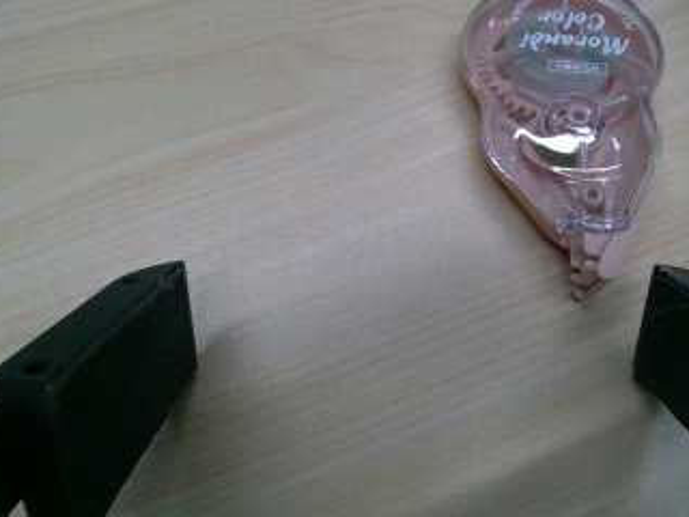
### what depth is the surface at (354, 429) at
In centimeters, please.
About 9.5 cm

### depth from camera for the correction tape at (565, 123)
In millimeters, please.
About 114 mm

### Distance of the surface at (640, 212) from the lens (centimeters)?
About 11.2 cm

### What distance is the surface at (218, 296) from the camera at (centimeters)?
About 10.9 cm

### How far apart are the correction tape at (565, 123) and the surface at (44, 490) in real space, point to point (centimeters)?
About 12.5 cm

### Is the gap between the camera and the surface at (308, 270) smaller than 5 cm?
No

